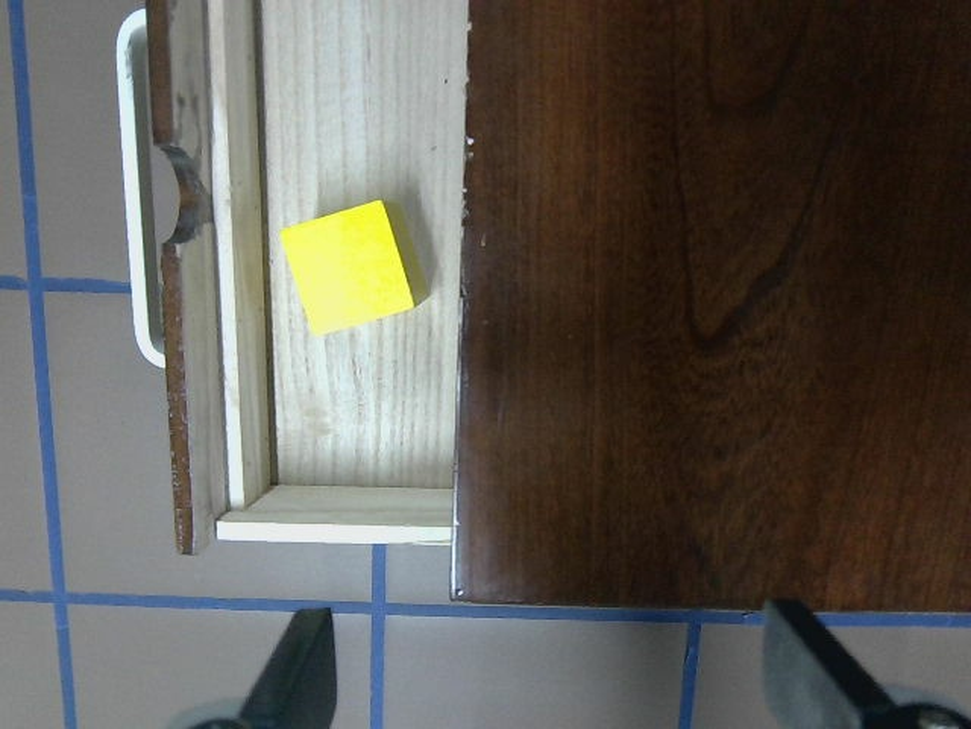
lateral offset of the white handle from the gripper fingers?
17.5 cm left.
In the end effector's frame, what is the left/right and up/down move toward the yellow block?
7.5 cm left, 8.8 cm up.
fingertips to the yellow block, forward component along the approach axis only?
~16.4 cm.
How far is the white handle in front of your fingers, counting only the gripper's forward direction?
~17.8 cm.
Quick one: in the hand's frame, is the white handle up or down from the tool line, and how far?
18.7 cm up.
